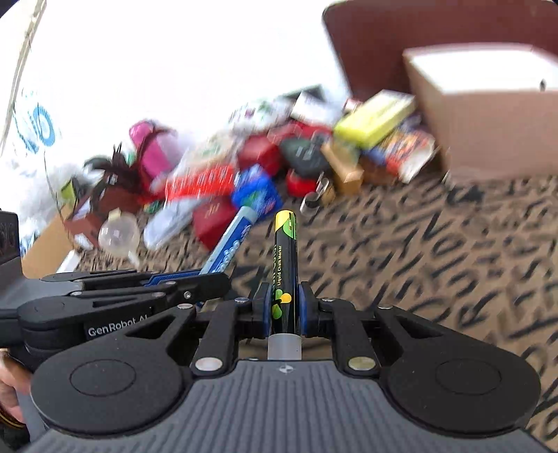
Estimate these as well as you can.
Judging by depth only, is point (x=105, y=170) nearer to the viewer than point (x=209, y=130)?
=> yes
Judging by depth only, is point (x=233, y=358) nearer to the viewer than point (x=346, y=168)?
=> yes
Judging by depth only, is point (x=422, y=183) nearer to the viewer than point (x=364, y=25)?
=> yes
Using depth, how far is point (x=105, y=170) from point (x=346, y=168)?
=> 18 in
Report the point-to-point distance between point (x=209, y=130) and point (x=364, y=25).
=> 17 in
